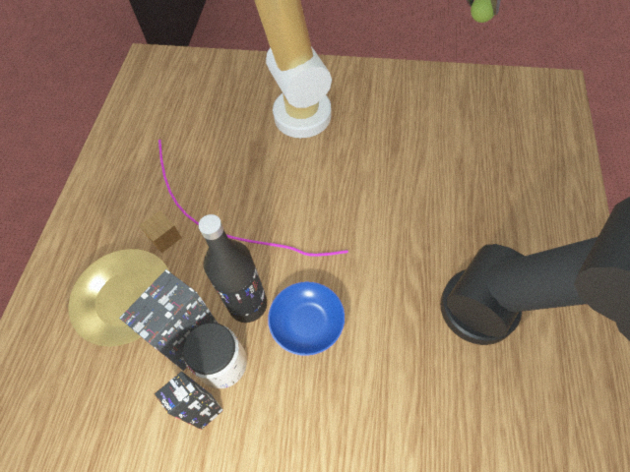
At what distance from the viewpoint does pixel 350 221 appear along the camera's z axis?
0.976 m

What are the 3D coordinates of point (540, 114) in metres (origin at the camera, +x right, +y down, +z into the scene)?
(0.525, -0.282, 1.093)

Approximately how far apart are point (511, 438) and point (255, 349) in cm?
45.4

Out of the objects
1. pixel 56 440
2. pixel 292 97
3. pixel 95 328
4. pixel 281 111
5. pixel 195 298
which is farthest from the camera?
pixel 281 111

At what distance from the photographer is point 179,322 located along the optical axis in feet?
2.401

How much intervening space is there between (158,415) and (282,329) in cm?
25.4

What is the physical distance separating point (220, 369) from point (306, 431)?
0.183 m

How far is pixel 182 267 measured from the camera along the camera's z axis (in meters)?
0.942

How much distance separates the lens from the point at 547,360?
82.2 centimetres

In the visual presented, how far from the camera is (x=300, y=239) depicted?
96.1 cm

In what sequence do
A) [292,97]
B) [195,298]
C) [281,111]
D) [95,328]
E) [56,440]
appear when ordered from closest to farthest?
[195,298] → [56,440] → [95,328] → [292,97] → [281,111]

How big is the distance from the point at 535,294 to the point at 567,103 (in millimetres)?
663

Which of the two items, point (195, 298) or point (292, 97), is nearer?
point (195, 298)

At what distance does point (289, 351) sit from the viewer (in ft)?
2.694

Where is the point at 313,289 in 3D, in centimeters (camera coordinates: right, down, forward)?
(-0.3, 10.1, 88.6)

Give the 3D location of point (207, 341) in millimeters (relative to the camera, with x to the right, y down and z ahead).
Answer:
(-173, 170, 755)

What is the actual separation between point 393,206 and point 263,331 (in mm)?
374

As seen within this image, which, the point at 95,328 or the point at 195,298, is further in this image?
the point at 95,328

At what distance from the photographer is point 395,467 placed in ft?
2.467

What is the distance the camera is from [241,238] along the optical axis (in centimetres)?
96.3

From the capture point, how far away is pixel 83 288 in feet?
2.997

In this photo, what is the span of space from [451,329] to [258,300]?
1.153 feet
